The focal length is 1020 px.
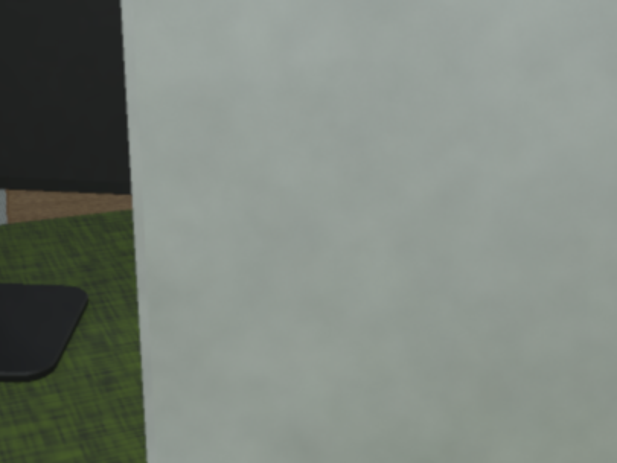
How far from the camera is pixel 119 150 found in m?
0.867

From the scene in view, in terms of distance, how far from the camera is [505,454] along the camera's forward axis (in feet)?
1.662

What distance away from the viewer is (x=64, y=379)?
0.871 meters

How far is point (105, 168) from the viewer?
0.873m

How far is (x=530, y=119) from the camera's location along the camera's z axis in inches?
17.33

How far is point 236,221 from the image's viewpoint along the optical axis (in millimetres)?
475

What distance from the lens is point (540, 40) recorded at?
42.7cm

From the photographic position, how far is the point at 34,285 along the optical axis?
39.84 inches
